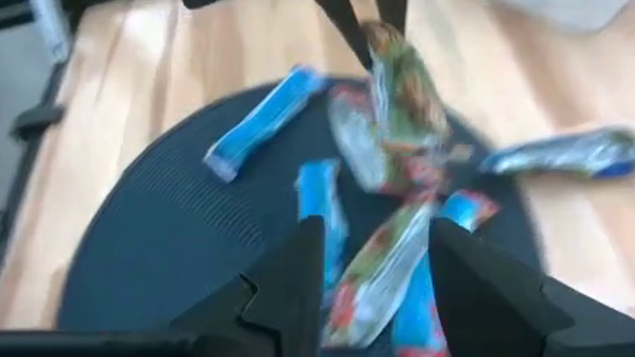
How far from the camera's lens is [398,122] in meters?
0.287

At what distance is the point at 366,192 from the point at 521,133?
13.7cm

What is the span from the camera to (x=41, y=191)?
1.544 feet

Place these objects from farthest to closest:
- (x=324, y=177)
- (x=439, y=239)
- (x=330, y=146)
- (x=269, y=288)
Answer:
1. (x=330, y=146)
2. (x=324, y=177)
3. (x=439, y=239)
4. (x=269, y=288)

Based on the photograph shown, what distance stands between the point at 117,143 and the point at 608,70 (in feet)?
1.543

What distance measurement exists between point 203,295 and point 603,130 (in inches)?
12.63

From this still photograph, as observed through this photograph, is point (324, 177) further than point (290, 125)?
No

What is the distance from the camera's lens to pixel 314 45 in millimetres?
500

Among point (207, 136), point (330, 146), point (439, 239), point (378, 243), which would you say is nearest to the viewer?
point (439, 239)

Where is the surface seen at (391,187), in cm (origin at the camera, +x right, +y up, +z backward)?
(5.8, -0.7, -36.5)

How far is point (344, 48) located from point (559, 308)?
450 millimetres

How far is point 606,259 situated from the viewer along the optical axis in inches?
12.20

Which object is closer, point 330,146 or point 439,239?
point 439,239

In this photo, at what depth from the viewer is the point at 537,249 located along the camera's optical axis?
0.323 m

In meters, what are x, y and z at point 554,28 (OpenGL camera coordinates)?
(0.228, 0.145, -0.435)

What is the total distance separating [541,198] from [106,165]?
1.300 feet

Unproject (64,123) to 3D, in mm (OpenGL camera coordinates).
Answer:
(-279, 61, -521)

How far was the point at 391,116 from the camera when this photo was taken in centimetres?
28.5

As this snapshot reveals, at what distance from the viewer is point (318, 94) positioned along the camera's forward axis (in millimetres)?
455

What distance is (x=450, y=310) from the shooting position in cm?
9.1

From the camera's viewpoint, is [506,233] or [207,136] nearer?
[506,233]

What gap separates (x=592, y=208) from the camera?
0.331m

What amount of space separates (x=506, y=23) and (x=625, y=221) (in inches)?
9.02
